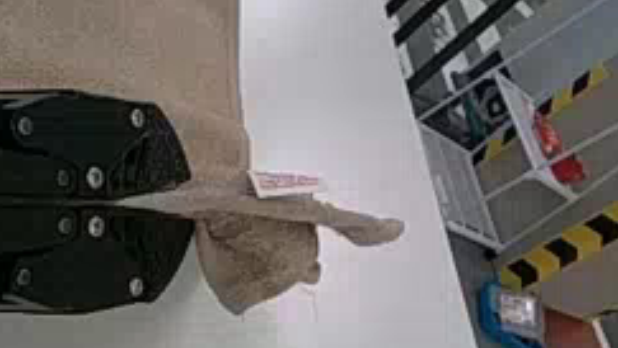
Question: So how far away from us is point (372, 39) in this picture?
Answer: ~64.6 cm.

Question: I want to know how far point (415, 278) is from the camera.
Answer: ~43.5 cm.

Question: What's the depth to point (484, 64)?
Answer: ~281.3 cm.

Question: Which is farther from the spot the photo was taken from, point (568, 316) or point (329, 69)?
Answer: Point (568, 316).

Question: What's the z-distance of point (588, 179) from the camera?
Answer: ~206.1 cm.

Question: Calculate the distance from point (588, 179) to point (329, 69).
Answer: ~187.0 cm.

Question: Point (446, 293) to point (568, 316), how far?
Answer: ~255.6 cm.

